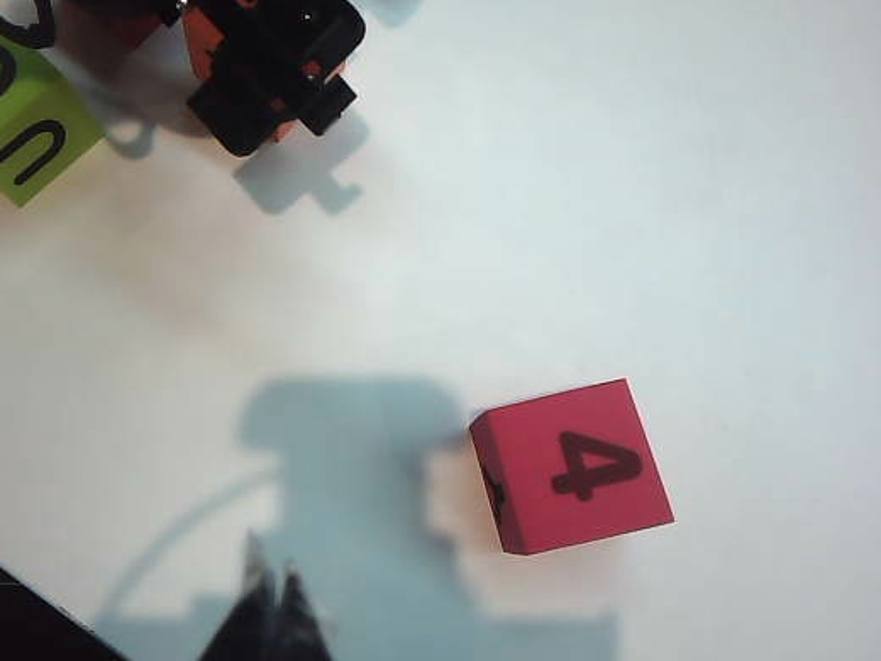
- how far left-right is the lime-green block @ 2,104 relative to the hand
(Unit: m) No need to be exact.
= 0.13 left
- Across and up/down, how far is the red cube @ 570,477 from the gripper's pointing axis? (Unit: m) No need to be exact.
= 0.08 right / 0.11 down
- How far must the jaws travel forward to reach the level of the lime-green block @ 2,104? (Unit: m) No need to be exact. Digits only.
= 0.24
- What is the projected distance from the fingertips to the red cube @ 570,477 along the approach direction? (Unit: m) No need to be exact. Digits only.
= 0.13
